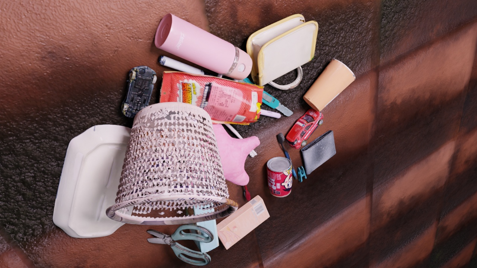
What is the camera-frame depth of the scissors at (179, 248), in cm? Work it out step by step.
Edge pixels: (146, 231), (213, 239)
Actual size parallel to the image plane ≈ 16.2 cm
Size in the image = √((213 - 146)² + (239 - 231)²) = 67 px
Focal length ≈ 340 px
Depth = focal length · actual size / size in the image = 340 · 16.2 / 67 = 82.2 cm
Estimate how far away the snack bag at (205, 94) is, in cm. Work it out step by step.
Edge pixels: (160, 88), (260, 109)
Actual size parallel to the image plane ≈ 20.9 cm
Size in the image = √((260 - 160)² + (109 - 88)²) = 102 px
Depth = focal length · actual size / size in the image = 340 · 20.9 / 102 = 69.7 cm
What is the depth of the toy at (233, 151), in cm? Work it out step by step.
Edge pixels: (213, 124), (246, 184)
Actual size parallel to the image plane ≈ 15.7 cm
Size in the image = √((246 - 213)² + (184 - 124)²) = 68 px
Depth = focal length · actual size / size in the image = 340 · 15.7 / 68 = 78.5 cm
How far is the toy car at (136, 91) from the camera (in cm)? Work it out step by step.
Edge pixels: (144, 65), (132, 117)
Actual size parallel to the image plane ≈ 10.1 cm
Size in the image = √((144 - 132)² + (117 - 65)²) = 53 px
Depth = focal length · actual size / size in the image = 340 · 10.1 / 53 = 64.8 cm
